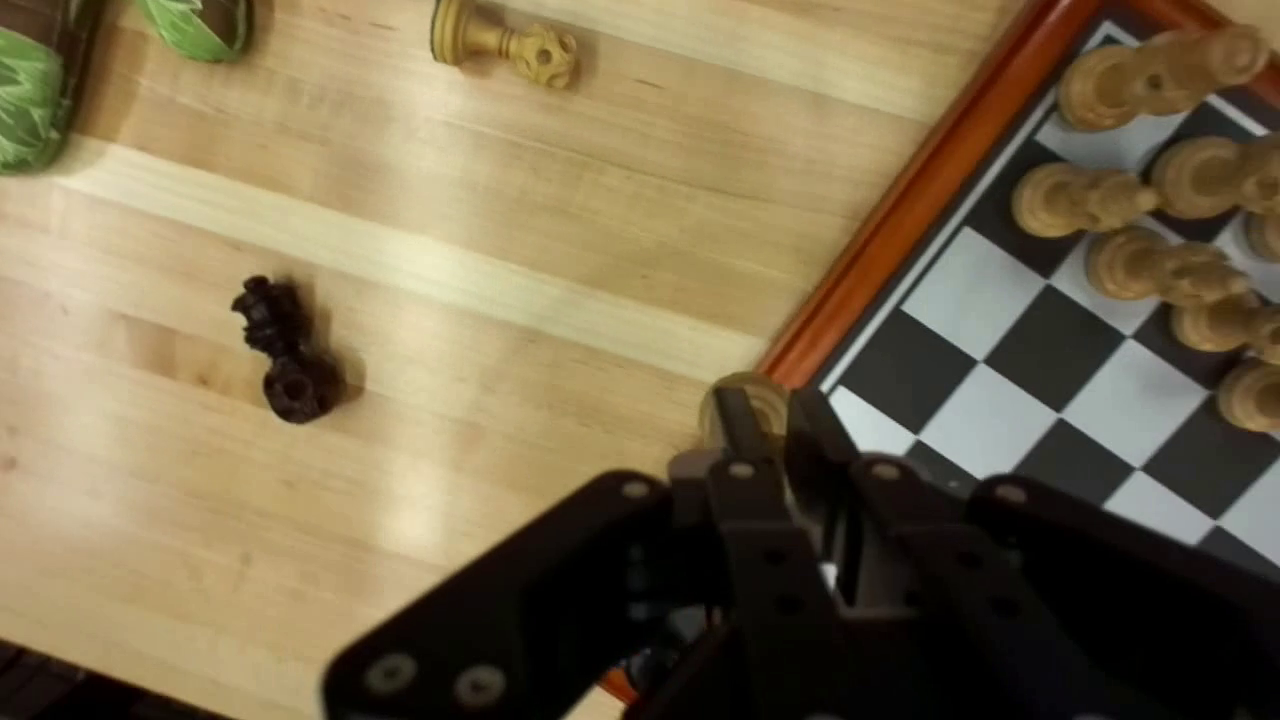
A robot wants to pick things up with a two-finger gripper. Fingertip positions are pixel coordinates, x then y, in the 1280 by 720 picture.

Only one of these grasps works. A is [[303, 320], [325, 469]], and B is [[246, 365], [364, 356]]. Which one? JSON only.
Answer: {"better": "B", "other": "finger_hits_object"}

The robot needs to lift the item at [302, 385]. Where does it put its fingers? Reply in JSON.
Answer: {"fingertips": [[255, 365], [331, 329]]}

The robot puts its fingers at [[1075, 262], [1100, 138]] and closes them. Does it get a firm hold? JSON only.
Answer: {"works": true}

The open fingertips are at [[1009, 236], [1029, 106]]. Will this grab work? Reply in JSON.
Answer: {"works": false, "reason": "misses"}

